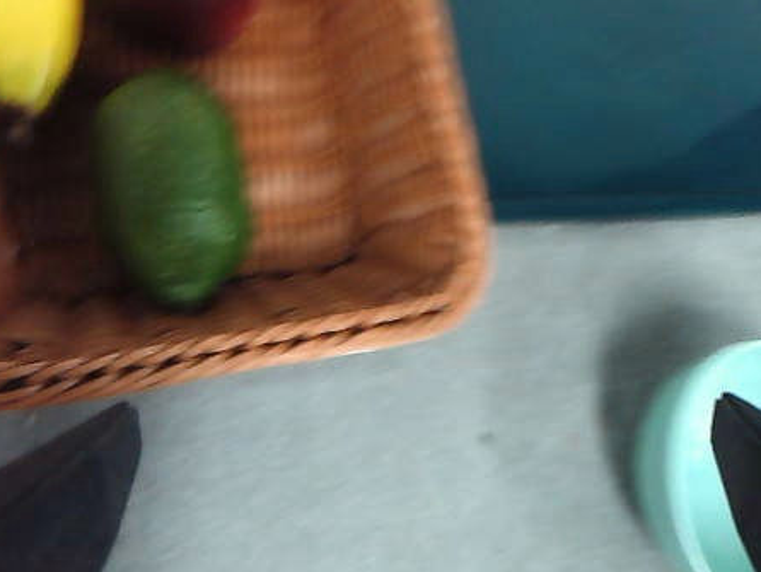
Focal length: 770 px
Q1. What's the depth to the dark green avocado?
[A] 265mm
[B] 527mm
A1. [A]

Q2. How long is the dark green avocado please?
[A] 151mm
[B] 86mm
[C] 265mm
A2. [B]

Q3. How broad is the dark green avocado?
[A] 85mm
[B] 29mm
[C] 49mm
A3. [C]

Q4. Between the dark green avocado located at x=176, y=185 and the brown wicker basket located at x=447, y=205, how far is it?
[A] 98mm
[B] 149mm
A4. [A]

Q5. Could you estimate how far the brown wicker basket is from the camera?
[A] 295mm
[B] 527mm
A5. [A]

